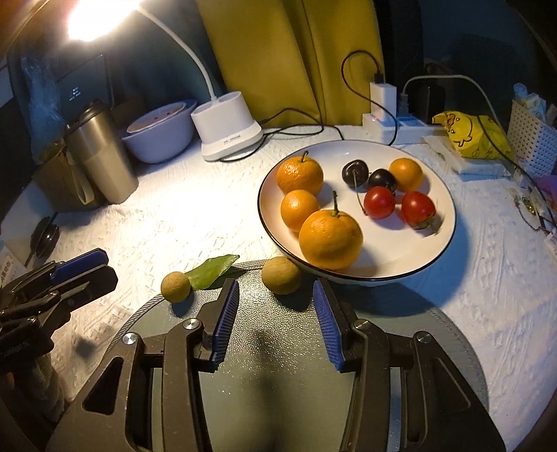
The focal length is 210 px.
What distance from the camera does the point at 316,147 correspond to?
0.228m

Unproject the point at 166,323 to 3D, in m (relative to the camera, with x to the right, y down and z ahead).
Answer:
(-0.088, 0.077, 0.143)

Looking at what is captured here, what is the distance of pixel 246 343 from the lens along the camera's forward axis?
0.417ft

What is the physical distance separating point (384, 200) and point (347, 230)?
5.9 centimetres

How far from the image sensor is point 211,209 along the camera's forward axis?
228 mm

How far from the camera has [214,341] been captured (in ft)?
0.230

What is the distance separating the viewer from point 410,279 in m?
0.135

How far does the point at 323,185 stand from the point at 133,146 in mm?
301

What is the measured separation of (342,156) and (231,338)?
0.213m

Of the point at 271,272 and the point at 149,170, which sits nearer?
the point at 271,272

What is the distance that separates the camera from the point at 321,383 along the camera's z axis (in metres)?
0.101

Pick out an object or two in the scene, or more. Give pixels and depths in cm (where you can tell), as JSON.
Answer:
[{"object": "green leaf", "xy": [211, 273], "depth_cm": 16.3}, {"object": "white plate", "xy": [393, 250], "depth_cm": 15.0}, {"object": "white basket", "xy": [529, 136]}, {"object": "power strip", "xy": [393, 122], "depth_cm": 25.5}, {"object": "yellow bag", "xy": [470, 139]}, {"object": "grey round mat", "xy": [279, 348], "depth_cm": 12.2}]

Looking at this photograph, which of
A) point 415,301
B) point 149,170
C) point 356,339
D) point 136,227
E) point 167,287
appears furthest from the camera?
point 149,170

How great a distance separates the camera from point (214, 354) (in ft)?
0.216

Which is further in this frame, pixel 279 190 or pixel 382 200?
pixel 279 190

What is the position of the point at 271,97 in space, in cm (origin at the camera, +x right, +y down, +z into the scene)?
(-0.8, -21.9, 31.5)

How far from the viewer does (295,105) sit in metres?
0.326
